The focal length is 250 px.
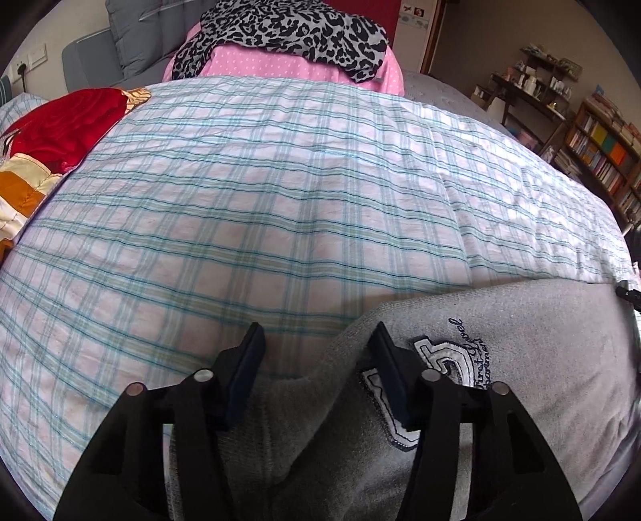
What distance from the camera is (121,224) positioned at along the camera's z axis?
0.142 m

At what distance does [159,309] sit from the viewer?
0.380ft

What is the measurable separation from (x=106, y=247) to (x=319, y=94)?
303 mm

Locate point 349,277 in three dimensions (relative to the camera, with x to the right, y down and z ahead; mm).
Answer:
(19, 8, 147)

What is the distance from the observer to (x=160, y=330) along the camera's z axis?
109 mm

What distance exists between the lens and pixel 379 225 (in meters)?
0.179

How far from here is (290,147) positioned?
22.1 centimetres

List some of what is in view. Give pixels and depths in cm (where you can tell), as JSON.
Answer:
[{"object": "pink pillow", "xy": [280, 66], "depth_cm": 50.2}, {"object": "leopard cloth", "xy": [289, 31]}, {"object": "plaid cover", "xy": [261, 192], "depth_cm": 18.3}, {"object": "grey pants", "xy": [500, 360], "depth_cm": 11.8}]

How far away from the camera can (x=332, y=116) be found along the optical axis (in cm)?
25.3

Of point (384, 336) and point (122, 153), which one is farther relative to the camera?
point (122, 153)

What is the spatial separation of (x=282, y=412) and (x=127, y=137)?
32.1cm

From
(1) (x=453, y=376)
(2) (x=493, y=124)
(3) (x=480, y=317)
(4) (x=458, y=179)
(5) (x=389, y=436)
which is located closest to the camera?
(5) (x=389, y=436)

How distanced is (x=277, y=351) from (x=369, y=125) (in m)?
0.264

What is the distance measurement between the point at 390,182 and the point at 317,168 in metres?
0.069

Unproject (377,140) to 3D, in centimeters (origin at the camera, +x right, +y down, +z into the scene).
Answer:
(6.8, -14.0, 24.8)

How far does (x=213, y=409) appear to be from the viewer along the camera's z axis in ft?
0.203

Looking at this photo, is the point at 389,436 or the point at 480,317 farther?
the point at 480,317

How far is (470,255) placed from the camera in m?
0.180
